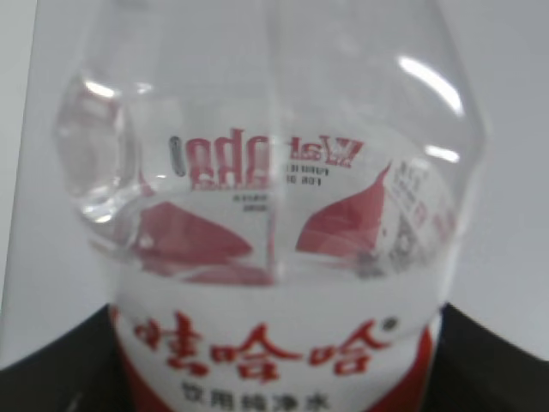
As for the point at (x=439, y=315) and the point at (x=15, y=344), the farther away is the point at (x=15, y=344).
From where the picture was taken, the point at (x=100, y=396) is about 6.5 centimeters away.
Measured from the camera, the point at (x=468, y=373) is 6.3 centimeters away.
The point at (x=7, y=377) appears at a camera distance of 6.5 centimeters.
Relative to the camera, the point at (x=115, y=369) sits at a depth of 7.1 centimeters.
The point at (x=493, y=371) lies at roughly 6.3 centimeters from the camera.
